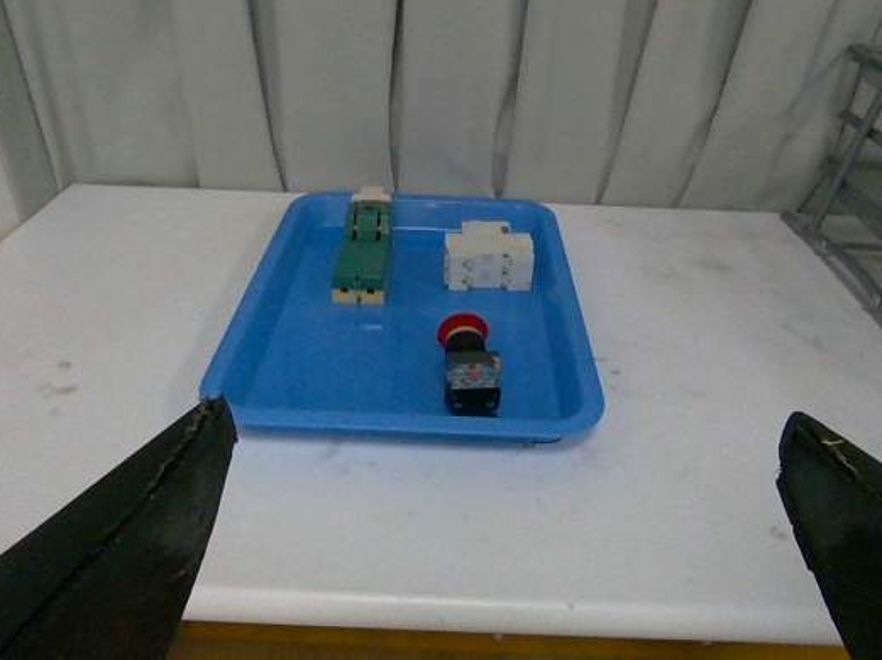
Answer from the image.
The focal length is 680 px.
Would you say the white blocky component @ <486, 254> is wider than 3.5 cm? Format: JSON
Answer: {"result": true}
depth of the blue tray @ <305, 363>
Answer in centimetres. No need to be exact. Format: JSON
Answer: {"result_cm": 51}
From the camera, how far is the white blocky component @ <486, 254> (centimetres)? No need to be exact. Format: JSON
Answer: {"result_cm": 59}
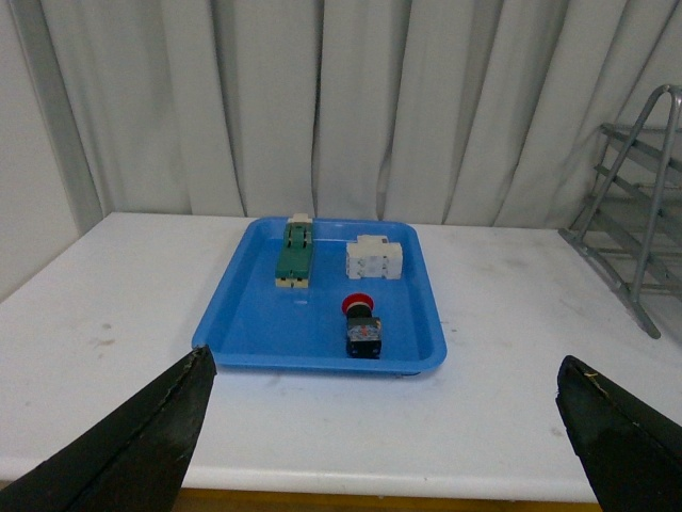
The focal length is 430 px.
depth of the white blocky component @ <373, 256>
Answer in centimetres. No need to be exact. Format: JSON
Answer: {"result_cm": 59}
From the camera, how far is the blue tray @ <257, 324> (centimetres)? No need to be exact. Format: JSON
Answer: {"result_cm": 51}
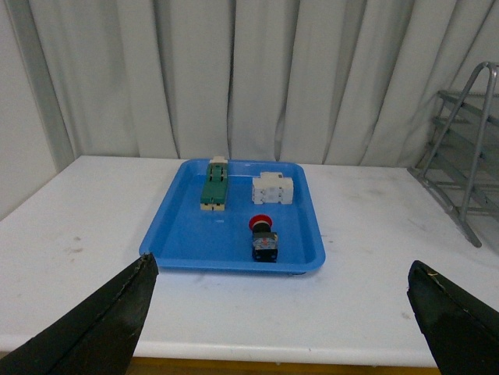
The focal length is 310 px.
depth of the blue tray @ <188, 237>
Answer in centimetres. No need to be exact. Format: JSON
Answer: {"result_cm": 51}
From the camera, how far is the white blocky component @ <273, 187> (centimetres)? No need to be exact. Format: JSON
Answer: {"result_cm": 59}
